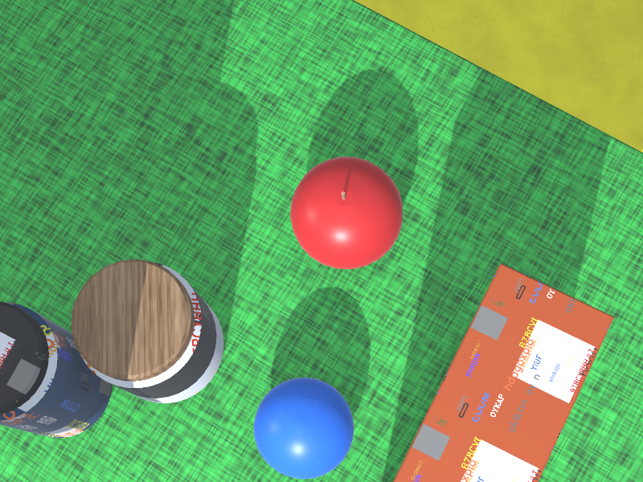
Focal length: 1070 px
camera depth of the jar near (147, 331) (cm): 65.8
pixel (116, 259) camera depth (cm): 79.0
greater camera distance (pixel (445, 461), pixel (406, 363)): pixel (406, 363)
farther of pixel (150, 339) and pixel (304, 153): pixel (304, 153)
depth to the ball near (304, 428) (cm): 68.3
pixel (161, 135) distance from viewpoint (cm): 81.3
